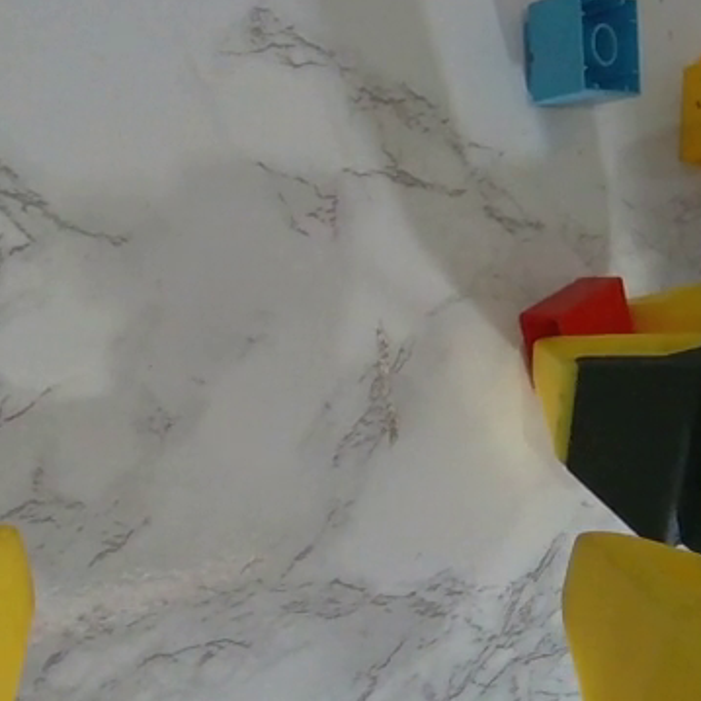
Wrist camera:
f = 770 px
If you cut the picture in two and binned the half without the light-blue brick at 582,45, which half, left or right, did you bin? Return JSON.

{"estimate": "left"}

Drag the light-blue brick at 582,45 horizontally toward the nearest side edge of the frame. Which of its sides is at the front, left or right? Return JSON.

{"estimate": "right"}

